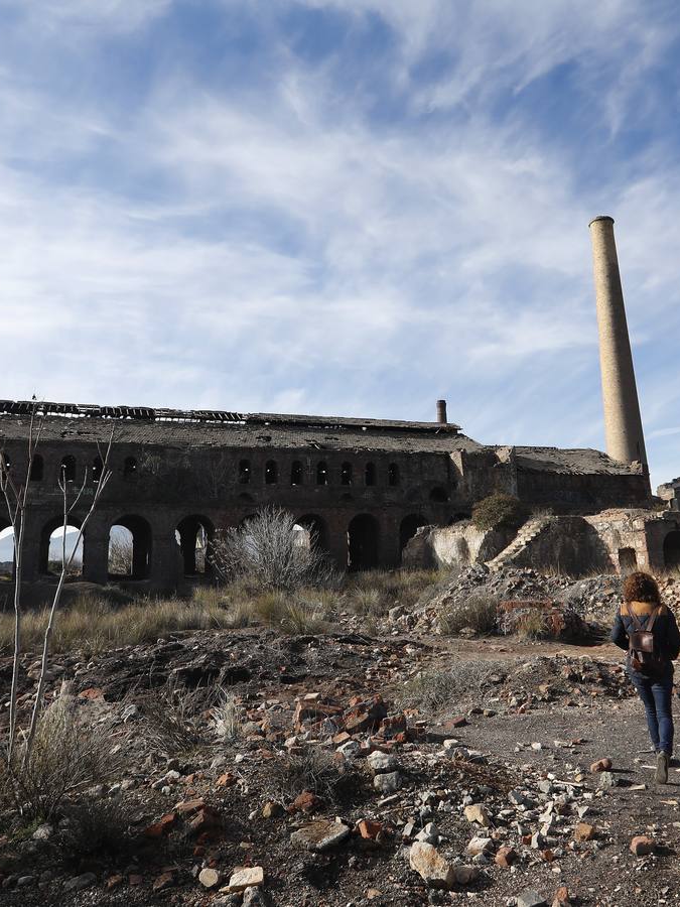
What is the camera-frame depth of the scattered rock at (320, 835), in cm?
399.4
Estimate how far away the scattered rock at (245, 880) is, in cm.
360.0
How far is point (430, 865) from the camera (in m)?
3.609
